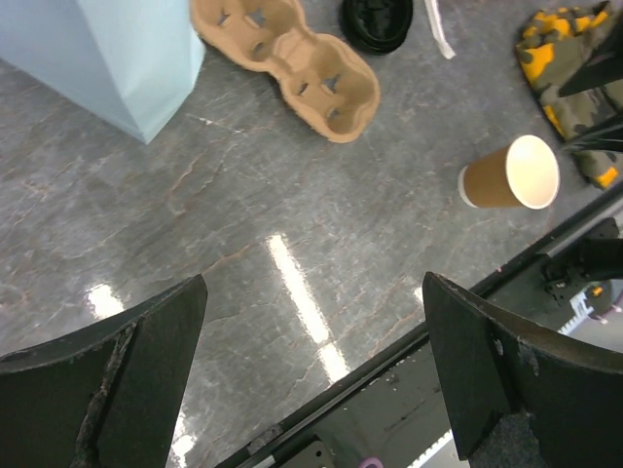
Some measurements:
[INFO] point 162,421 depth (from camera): 10.9 cm.
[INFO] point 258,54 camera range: 40.9 cm.
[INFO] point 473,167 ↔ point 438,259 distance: 13.1 cm.
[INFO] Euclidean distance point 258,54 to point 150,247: 23.2 cm.
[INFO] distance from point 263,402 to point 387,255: 21.9 cm.
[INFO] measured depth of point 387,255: 46.9 cm.
